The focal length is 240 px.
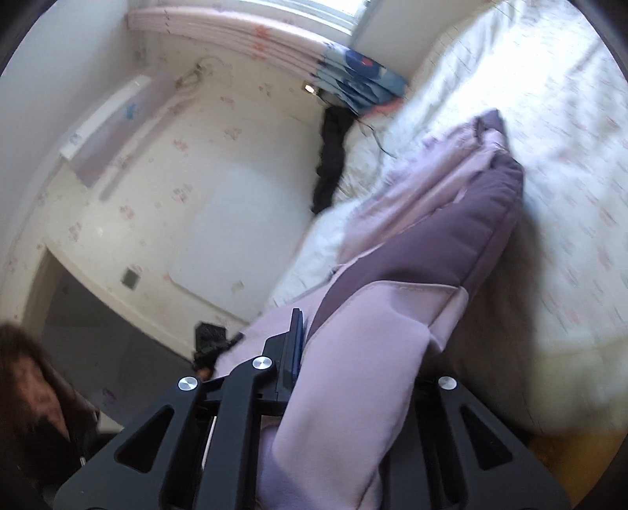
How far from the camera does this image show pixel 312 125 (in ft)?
5.119

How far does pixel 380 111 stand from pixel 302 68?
49.9 centimetres

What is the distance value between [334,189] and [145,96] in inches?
53.55

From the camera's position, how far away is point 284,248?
1282mm

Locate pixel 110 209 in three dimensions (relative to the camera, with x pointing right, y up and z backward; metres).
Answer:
(-1.149, 0.260, -1.002)

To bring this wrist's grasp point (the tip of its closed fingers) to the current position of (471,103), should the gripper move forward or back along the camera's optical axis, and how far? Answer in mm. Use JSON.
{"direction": "forward", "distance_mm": 339}

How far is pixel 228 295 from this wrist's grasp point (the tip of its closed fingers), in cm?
109.7

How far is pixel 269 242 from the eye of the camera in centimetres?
126.6

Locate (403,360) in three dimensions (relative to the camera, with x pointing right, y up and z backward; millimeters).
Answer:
(29, -33, -67)

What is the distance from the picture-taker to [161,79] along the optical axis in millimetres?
1029

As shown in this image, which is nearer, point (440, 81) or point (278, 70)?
point (440, 81)

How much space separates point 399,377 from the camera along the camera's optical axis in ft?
0.210

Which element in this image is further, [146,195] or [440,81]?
[146,195]

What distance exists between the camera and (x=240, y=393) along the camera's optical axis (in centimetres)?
6.7

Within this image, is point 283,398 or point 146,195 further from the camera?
point 146,195

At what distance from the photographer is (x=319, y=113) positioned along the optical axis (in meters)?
1.452

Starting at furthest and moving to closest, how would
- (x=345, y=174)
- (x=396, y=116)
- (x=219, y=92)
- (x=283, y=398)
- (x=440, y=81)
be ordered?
1. (x=219, y=92)
2. (x=345, y=174)
3. (x=396, y=116)
4. (x=440, y=81)
5. (x=283, y=398)

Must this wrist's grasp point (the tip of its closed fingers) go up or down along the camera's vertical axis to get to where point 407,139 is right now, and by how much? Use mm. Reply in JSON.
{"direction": "up", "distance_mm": 510}

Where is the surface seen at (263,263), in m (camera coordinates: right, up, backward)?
(-0.250, -0.040, -1.229)

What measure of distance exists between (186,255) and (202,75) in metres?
1.455

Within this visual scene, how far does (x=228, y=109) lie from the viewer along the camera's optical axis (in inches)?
55.68

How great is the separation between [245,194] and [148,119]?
95.1cm

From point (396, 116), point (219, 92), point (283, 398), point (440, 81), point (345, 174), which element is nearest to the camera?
point (283, 398)

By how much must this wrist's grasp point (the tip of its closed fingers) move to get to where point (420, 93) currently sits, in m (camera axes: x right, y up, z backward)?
(0.467, 0.738, -0.672)

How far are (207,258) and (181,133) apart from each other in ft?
2.870

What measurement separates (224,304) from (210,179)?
2.329ft

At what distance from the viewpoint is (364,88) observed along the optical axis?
1057 mm
